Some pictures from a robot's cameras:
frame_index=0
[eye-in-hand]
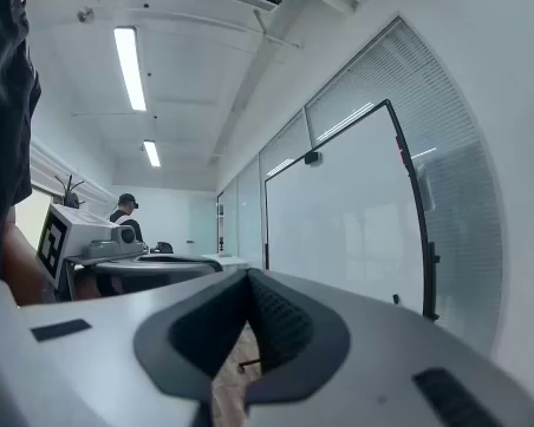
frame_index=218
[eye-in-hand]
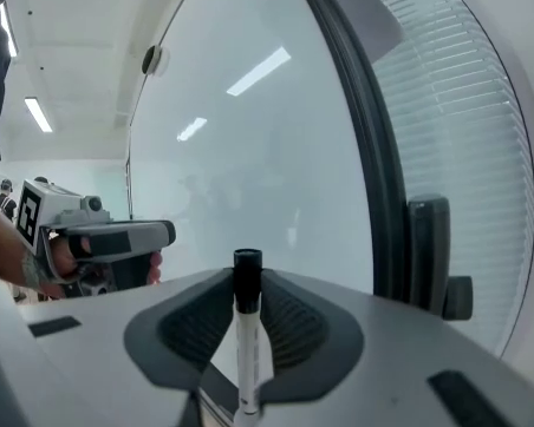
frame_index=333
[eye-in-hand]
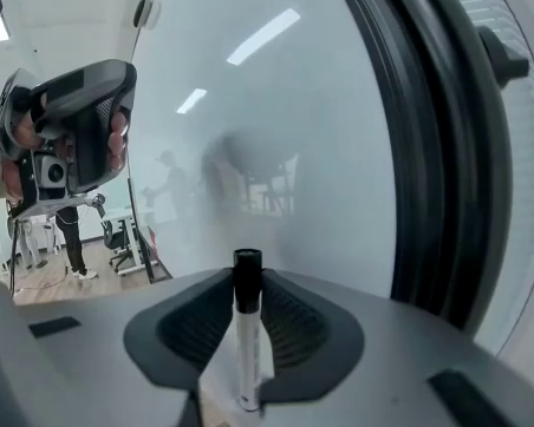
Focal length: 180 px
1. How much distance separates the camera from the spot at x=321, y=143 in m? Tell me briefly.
Roughly 0.09 metres from the viewpoint.
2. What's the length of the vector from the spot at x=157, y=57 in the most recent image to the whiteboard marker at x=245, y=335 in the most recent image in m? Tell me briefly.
It comes to 0.51 metres.
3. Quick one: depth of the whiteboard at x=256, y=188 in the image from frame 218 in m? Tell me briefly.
I'd say 0.18 metres.
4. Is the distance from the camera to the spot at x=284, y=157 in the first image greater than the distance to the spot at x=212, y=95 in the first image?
No.
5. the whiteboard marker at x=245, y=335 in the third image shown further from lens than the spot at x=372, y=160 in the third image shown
Yes.
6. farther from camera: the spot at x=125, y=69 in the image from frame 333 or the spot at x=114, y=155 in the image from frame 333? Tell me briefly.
The farther one is the spot at x=114, y=155 in the image from frame 333.
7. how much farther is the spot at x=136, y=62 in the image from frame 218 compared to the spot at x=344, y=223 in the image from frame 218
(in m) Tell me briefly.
I'd say 1.67 metres.
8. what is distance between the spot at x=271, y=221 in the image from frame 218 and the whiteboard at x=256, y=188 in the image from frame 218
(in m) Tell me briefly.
They're about 0.04 metres apart.
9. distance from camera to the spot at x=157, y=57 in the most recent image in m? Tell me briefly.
About 0.26 metres from the camera.
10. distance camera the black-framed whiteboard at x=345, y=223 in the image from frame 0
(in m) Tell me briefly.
0.88 metres.
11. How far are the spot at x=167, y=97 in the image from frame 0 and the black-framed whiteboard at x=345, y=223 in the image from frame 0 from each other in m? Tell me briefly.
I'd say 3.38 metres.
